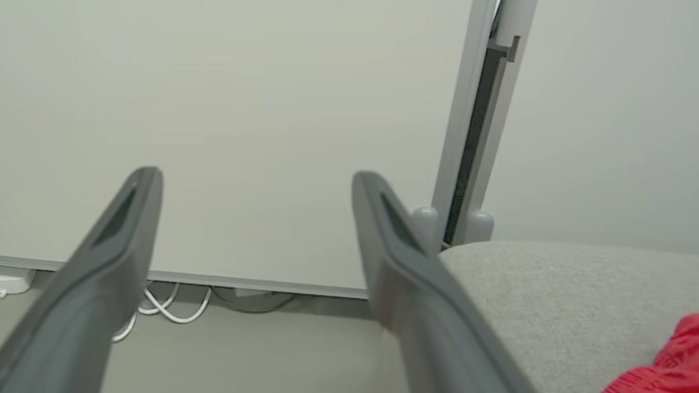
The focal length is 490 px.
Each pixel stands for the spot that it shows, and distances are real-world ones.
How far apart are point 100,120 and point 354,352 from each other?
1.761ft

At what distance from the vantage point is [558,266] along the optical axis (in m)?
0.449

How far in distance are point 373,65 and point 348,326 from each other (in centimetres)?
45.0

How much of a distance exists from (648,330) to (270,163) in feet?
1.580

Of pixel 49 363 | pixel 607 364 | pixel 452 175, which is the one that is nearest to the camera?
pixel 49 363

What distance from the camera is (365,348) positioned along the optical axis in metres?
0.820

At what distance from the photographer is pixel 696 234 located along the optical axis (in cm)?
80.7

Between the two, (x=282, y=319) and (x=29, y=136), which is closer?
(x=29, y=136)

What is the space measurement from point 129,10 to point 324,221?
0.416m

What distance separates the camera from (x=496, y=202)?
0.765 metres

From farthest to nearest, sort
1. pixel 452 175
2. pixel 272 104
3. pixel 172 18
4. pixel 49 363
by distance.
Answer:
pixel 452 175, pixel 272 104, pixel 172 18, pixel 49 363

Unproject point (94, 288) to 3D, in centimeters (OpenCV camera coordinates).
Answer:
(-4.0, 1.5, 7.1)

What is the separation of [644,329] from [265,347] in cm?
55.3

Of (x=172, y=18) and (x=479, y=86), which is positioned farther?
(x=479, y=86)

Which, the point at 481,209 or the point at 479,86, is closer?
the point at 479,86

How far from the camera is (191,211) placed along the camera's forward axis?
2.405 feet

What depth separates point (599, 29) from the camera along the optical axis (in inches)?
25.59

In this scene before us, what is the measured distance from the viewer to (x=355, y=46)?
0.637 m

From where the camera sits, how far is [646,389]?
0.260m

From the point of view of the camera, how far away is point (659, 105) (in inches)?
27.75

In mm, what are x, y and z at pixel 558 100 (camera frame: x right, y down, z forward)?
(275, -129, 693)

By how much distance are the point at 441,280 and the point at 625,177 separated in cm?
77.2

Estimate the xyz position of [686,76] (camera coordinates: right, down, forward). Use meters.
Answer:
(0.432, -0.157, 0.687)
